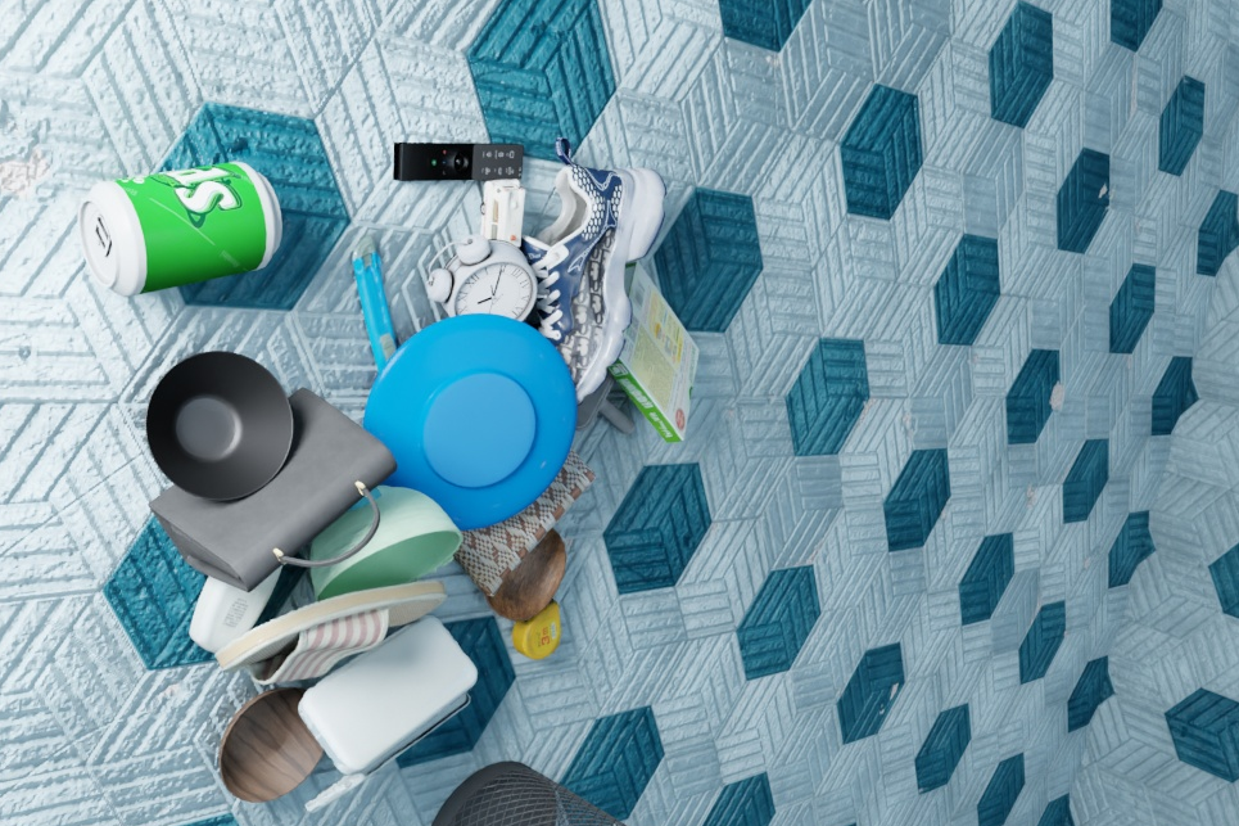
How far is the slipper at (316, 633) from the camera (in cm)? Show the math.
Opposite edges: (228, 670), (439, 580)
Real span across the view ≈ 21.6 cm
Apparent span = sqrt((439 - 228)^2 + (670 - 580)^2) = 229 px
Focal length ≈ 1180 px
Distance from the camera = focal length * real span / apparent span = 1180 * 21.6 / 229 = 111.3 cm
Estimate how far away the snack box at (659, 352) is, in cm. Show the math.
Opposite edges: (627, 265), (679, 441)
Real span across the view ≈ 20.5 cm
Apparent span = sqrt((679 - 627)^2 + (441 - 265)^2) = 184 px
Distance from the camera = focal length * real span / apparent span = 1180 * 20.5 / 184 = 131.5 cm
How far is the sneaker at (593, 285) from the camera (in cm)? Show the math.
Opposite edges: (649, 169), (576, 400)
Real span across the view ≈ 24.8 cm
Apparent span = sqrt((649 - 576)^2 + (400 - 169)^2) = 242 px
Distance from the camera = focal length * real span / apparent span = 1180 * 24.8 / 242 = 120.9 cm
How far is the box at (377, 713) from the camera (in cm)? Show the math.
Opposite edges: (305, 805), (476, 679)
Real span across the view ≈ 21.5 cm
Apparent span = sqrt((476 - 305)^2 + (805 - 679)^2) = 212 px
Distance from the camera = focal length * real span / apparent span = 1180 * 21.5 / 212 = 119.7 cm
